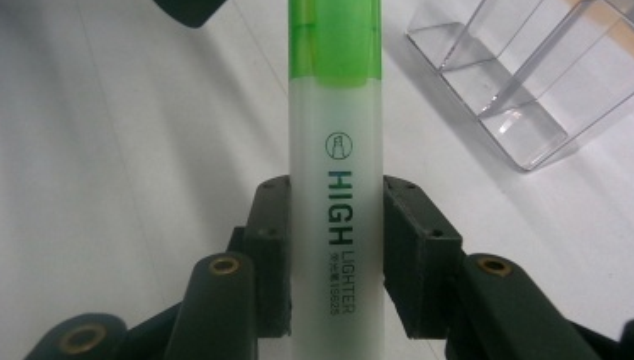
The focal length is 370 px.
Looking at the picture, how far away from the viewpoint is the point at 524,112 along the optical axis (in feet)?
0.685

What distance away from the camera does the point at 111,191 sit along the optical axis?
157 millimetres

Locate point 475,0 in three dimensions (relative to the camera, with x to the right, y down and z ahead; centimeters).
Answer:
(9.8, -11.1, 23.3)

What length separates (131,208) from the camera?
0.511 ft

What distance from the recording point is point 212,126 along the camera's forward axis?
0.614 feet

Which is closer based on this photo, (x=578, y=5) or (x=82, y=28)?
(x=578, y=5)

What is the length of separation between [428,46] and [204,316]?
0.831 feet

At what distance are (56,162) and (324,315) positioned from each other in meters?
0.146

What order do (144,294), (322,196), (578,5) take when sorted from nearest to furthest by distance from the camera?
(322,196)
(144,294)
(578,5)

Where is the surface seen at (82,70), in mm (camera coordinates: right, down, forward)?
(-122, -57, 187)

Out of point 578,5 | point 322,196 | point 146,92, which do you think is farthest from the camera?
point 146,92

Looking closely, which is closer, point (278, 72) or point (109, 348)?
point (109, 348)

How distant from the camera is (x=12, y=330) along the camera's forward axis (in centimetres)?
12.4

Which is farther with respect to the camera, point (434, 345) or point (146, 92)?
point (146, 92)

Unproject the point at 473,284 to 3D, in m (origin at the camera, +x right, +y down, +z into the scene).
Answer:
(0.026, 0.018, 0.063)

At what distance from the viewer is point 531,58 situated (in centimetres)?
18.6

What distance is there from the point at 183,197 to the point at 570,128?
0.191 metres

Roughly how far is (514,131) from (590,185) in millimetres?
55

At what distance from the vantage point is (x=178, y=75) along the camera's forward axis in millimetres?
199

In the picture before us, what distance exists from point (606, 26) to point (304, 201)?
16.2 centimetres

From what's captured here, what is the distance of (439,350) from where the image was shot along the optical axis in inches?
6.04

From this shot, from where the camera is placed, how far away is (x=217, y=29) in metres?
0.225

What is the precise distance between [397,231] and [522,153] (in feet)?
0.578
